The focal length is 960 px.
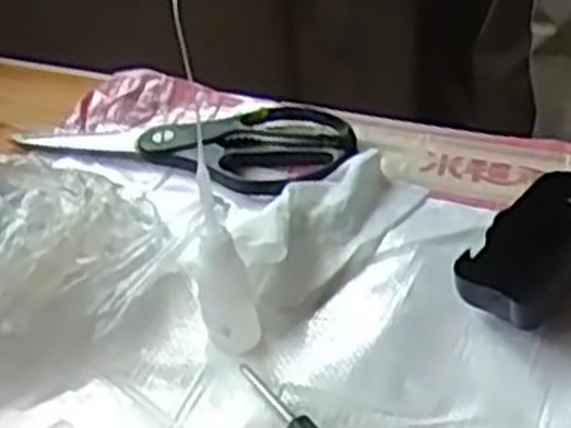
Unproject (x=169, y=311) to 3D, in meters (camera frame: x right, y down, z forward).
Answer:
(-0.060, 0.050, 0.500)

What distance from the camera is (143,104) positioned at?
2.175 feet

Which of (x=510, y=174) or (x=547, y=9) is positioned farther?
(x=547, y=9)

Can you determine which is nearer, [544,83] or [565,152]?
[565,152]

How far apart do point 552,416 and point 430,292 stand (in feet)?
0.327

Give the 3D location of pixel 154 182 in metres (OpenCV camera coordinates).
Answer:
(-0.080, -0.019, 0.587)

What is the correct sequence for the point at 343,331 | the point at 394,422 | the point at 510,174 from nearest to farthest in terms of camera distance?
the point at 394,422, the point at 343,331, the point at 510,174

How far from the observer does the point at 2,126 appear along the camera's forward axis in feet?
2.192

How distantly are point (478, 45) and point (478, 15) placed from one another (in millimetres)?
76

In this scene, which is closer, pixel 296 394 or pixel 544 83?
pixel 296 394

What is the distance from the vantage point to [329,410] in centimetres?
42.0

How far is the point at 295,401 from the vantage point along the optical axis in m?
0.428

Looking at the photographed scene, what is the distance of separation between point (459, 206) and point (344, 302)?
3.96 inches

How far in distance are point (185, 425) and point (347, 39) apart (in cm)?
119.7

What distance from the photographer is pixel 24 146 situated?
0.640m

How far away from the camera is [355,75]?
1594 millimetres

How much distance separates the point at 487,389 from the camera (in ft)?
1.389

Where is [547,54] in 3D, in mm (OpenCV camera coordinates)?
(357, -217, 1293)

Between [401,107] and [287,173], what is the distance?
1095 mm

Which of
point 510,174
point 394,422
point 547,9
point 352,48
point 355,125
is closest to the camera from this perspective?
point 394,422

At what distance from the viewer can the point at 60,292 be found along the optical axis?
18.14 inches

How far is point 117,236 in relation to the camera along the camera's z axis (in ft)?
1.637

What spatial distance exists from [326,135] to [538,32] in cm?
75.8
